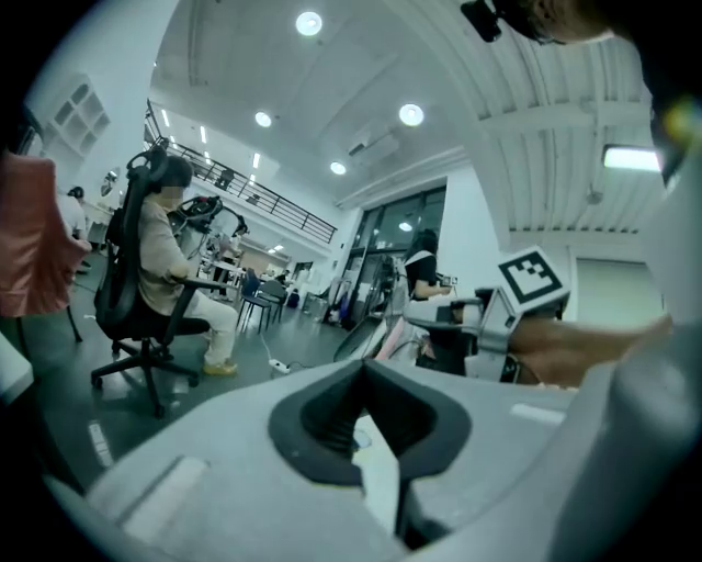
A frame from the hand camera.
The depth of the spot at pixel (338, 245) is 6.20 m.
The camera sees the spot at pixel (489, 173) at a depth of 1.26 m.
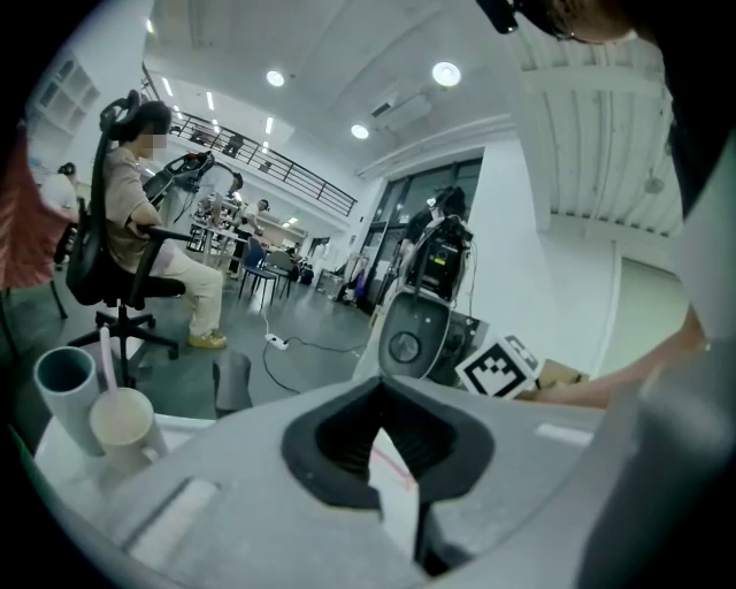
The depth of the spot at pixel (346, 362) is 1.59 m.
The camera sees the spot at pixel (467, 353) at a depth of 1.71 m.
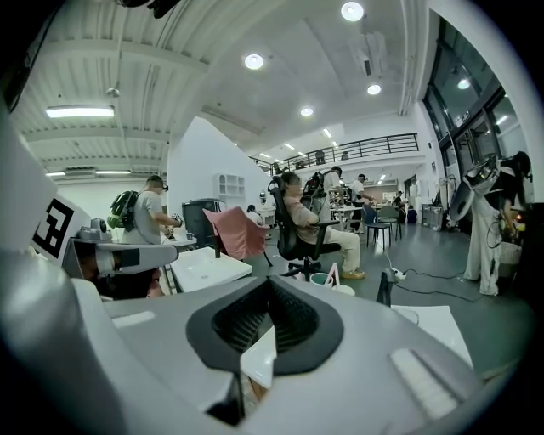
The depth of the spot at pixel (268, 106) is 5.08 m.
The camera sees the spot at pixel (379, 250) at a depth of 1.83 m.
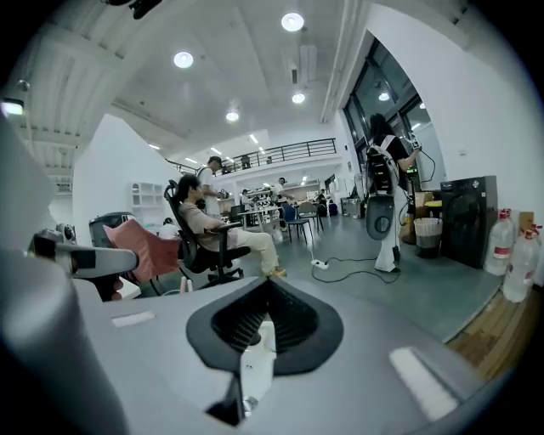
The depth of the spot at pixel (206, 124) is 5.43 m.
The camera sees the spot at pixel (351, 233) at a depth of 2.44 m.
